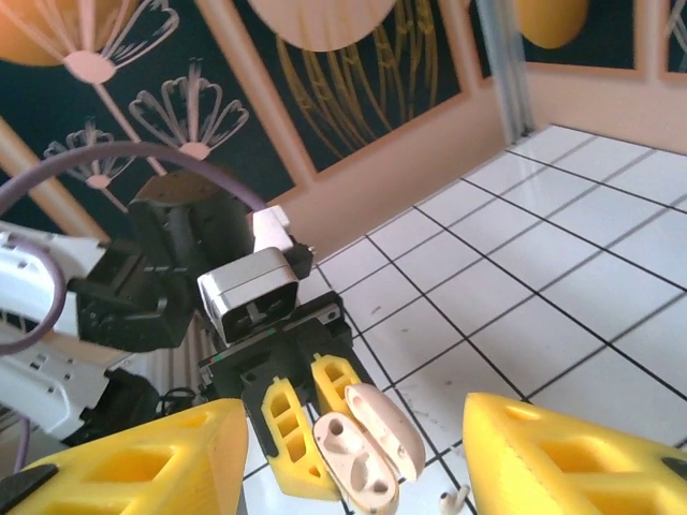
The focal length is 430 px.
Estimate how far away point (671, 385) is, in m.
0.36
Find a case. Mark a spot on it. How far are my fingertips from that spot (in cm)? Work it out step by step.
Where the fingertips would meet: at (352, 418), depth ≈ 9.3 cm
Case: at (360, 456), depth ≈ 19.8 cm
Ahead = object depth − fingertip depth = 19.8 − 9.3 = 10.5 cm
Right of the fingertips ≈ 0.6 cm
Down from the fingertips ≈ 5.7 cm
Total distance = √(ahead² + right² + down²) = √(10.5² + 0.6² + 5.7²) = 12.0 cm
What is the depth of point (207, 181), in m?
0.26
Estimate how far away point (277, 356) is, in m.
0.24
